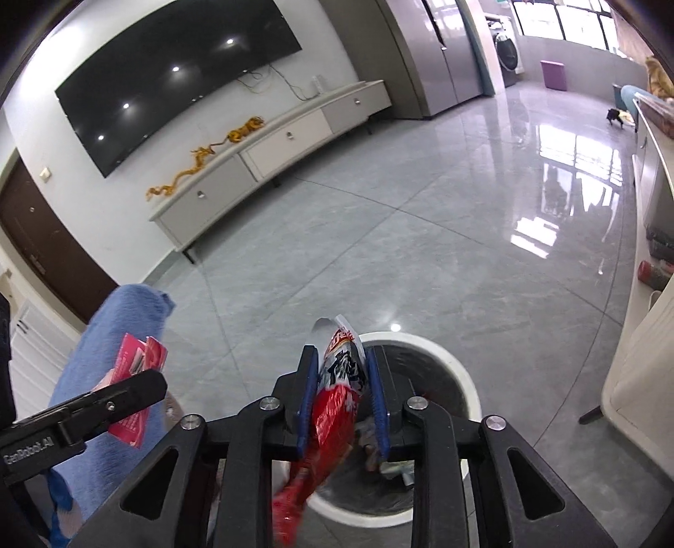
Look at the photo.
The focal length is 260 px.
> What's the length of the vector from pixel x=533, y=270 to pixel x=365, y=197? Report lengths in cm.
75.6 cm.
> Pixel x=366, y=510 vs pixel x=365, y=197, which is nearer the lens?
Pixel x=366, y=510.
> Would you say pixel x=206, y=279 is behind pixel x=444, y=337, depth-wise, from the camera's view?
Yes.
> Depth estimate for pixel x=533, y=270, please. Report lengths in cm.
56.4 cm.
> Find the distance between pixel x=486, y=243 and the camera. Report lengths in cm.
68.5 cm.
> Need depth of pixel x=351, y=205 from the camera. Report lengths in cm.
109.0 cm.
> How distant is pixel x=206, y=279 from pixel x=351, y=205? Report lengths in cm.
80.1 cm.
